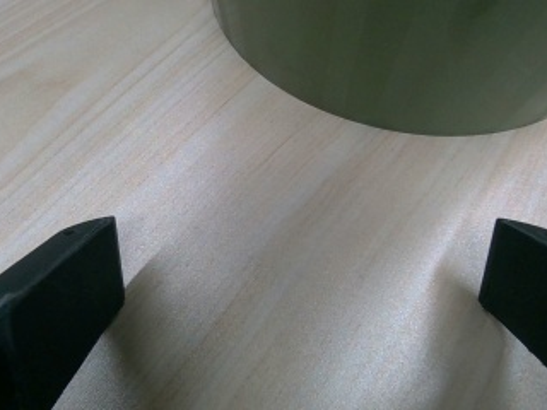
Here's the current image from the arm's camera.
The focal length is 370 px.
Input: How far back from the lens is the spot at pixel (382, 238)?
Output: Measured from the camera, the spot at pixel (382, 238) is 0.105 m away.
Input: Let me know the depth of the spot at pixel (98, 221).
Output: The z-distance from the camera to the spot at pixel (98, 221) is 0.080 m.
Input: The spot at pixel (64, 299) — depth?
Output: From where the picture was taken, the spot at pixel (64, 299) is about 0.064 m away.
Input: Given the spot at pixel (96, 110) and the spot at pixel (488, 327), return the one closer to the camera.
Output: Comparing how far the spot at pixel (96, 110) and the spot at pixel (488, 327) are from the camera, the nearer is the spot at pixel (488, 327).
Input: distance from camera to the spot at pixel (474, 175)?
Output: The camera depth at the spot at pixel (474, 175) is 0.115 m.
